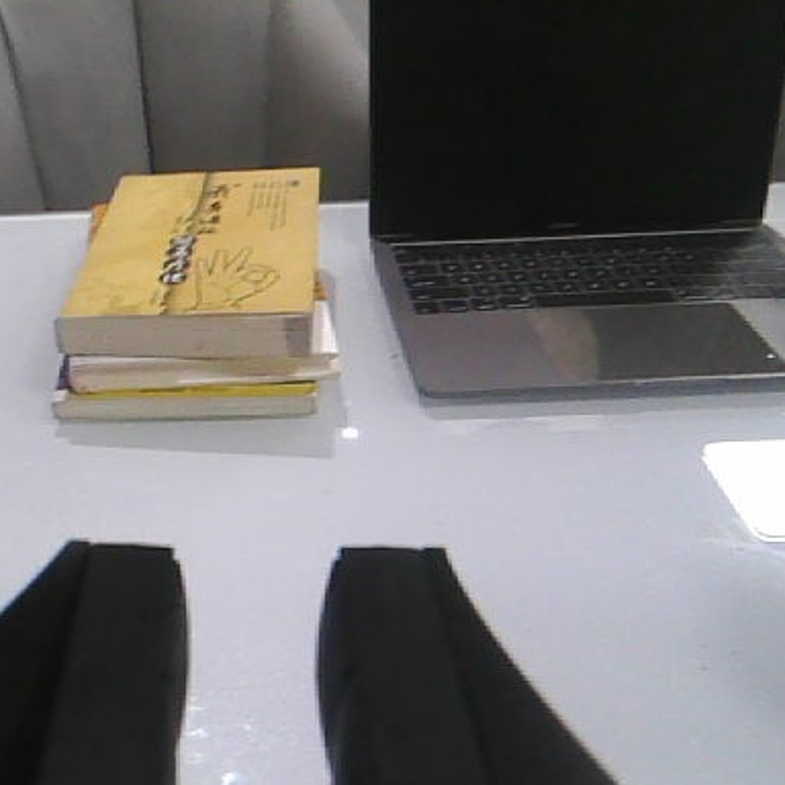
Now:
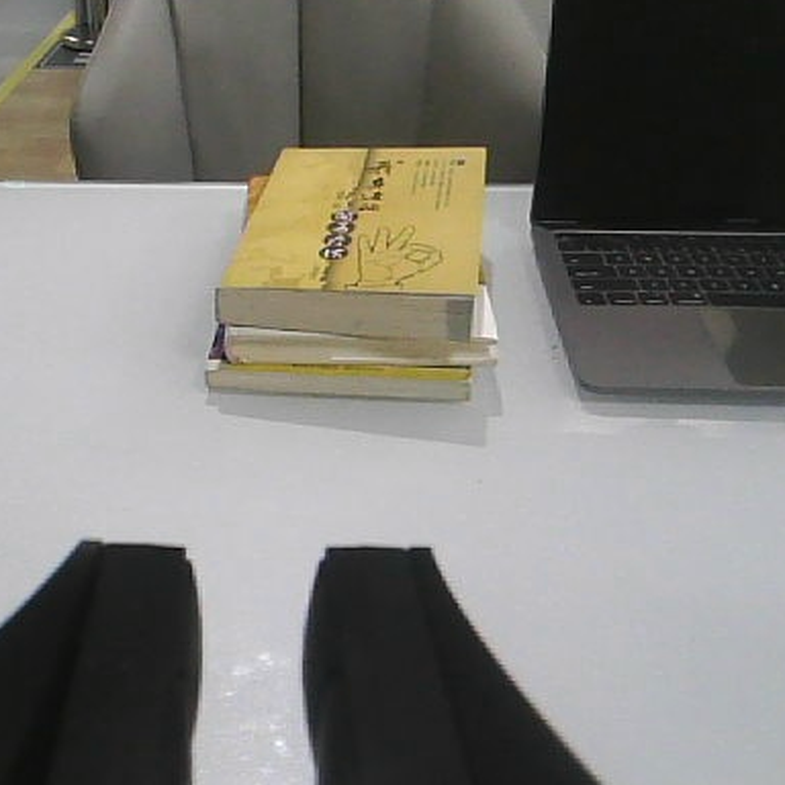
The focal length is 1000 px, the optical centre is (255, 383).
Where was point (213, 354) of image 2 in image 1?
[60, 386]
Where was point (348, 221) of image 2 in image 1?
[187, 246]
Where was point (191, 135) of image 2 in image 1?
[38, 165]
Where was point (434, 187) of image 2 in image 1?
[269, 208]
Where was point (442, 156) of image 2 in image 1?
[277, 177]
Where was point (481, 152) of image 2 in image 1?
[314, 172]
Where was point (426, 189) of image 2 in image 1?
[261, 210]
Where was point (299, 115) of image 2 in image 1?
[147, 142]
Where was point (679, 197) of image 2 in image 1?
[505, 206]
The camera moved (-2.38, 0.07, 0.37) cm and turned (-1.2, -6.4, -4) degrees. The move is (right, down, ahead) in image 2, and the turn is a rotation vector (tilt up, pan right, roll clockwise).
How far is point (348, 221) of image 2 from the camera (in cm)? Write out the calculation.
Match in image 1: (187, 246)
Lens distortion: small
With the camera's turn undone = (187, 246) rotated by (1.2, 6.4, 4) degrees = (309, 224)
Shift in x = 309 − 348 = -39 px
Pixels from centre = 309 − 255 = 54 px
Depth = (focal length × move right − pixels from centre × move ahead) ÷ shift = (1000 × (-2.38) − 54 × 0.37) ÷ (-39) = (-2380 − 19.98) ÷ (-39) = -2399.98 ÷ (-39) = 61.5 cm
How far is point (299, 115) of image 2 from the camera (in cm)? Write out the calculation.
Match in image 1: (147, 142)
Lens distortion: small
With the camera's turn undone = (147, 142) rotated by (1.2, 6.4, 4) degrees = (277, 118)
Shift in x = 277 − 299 = -22 px
Pixels from centre = 277 − 255 = 22 px
Depth = (focal length × move right − pixels from centre × move ahead) ÷ shift = (1000 × (-2.38) − 22 × 0.37) ÷ (-22) = (-2380 − 8.14) ÷ (-22) = -2388.14 ÷ (-22) = 108.6 cm
